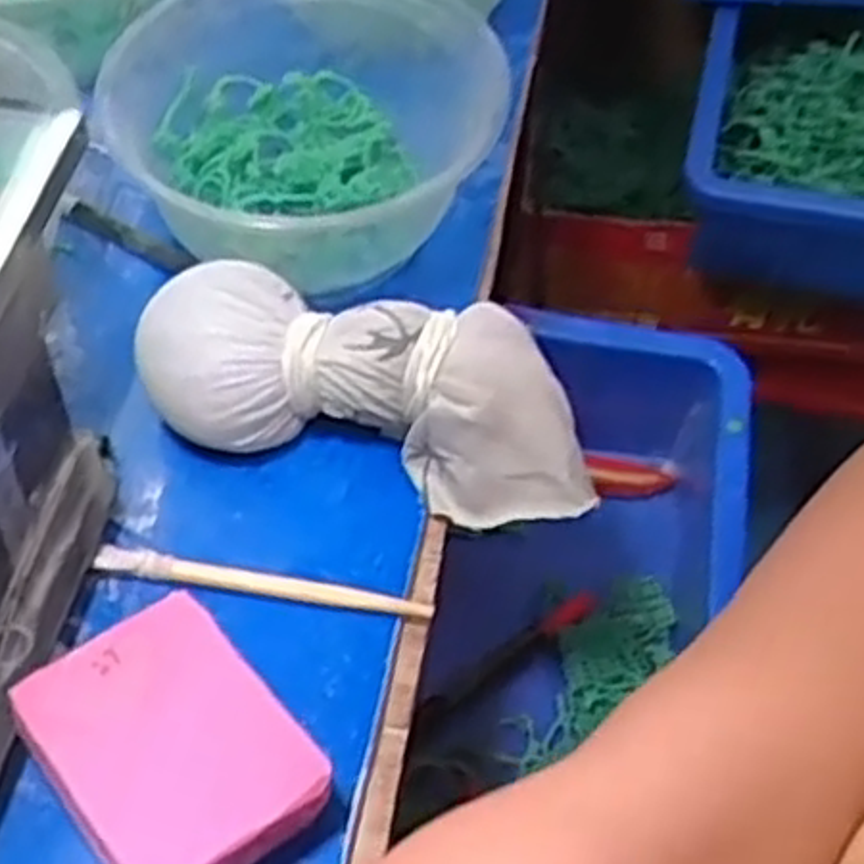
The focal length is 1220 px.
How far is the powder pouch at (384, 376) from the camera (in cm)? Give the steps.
Opposite edges: (134, 336), (592, 481)
Actual size across the view ≈ 15.1 cm
Size in pixels = √((592 − 134)² + (481 − 336)²) = 480 px
Depth = focal length × actual size ÷ size in pixels = 1220 × 15.1 ÷ 480 = 38.4 cm
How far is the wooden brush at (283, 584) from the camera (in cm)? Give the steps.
Opposite edges: (94, 556), (433, 612)
Actual size across the view ≈ 10.4 cm
Size in pixels = √((433 − 94)² + (612 − 556)²) = 344 px
Depth = focal length × actual size ÷ size in pixels = 1220 × 10.4 ÷ 344 = 36.9 cm
